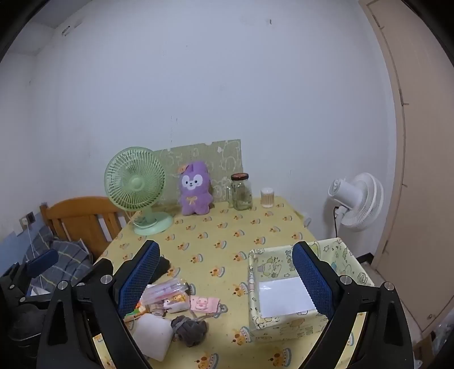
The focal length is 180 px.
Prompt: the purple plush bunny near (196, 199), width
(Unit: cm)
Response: 11.9 centimeters

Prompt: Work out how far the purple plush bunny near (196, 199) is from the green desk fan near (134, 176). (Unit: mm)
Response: 273 millimeters

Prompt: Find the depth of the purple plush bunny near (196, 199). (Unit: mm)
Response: 693 millimeters

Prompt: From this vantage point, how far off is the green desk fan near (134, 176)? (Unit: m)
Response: 0.486 meters

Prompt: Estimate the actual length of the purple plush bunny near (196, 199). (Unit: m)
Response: 0.220 meters

